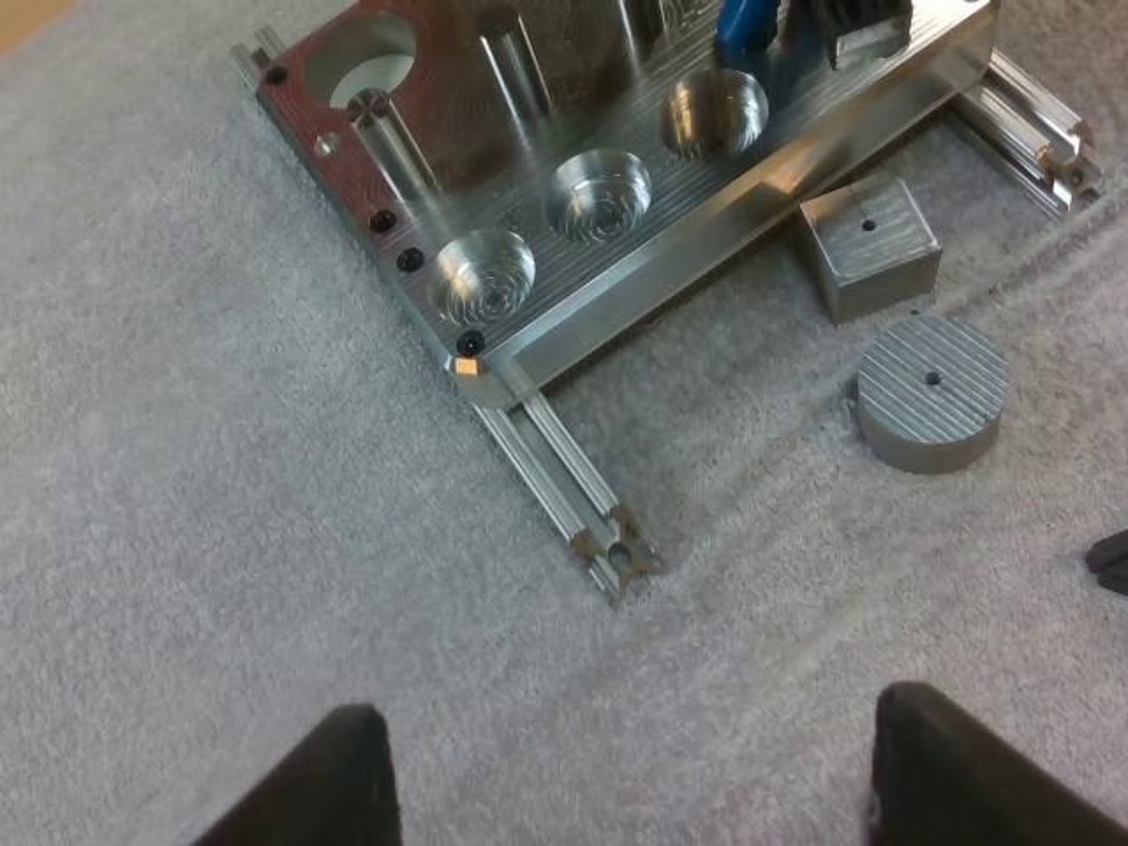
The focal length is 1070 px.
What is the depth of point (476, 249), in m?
0.398
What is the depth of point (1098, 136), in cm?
42.4
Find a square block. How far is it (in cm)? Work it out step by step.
Location: (868, 247)
Edge pixels: (849, 188), (893, 303)
Span in pixels = sqrt((893 - 849)^2 + (303 - 188)^2) = 123 px
Real span ≈ 4.6 cm
Depth = focal length * real span / span in pixels = 1070 * 4.6 / 123 = 40.0 cm
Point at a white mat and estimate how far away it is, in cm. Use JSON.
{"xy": [214, 531], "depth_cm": 44.2}
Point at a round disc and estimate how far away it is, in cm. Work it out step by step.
Location: (933, 393)
Edge pixels: (906, 469), (951, 319)
Span in pixels = sqrt((951 - 906)^2 + (469 - 319)^2) = 157 px
Real span ≈ 5.5 cm
Depth = focal length * real span / span in pixels = 1070 * 5.5 / 157 = 37.5 cm
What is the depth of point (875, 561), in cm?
38.0
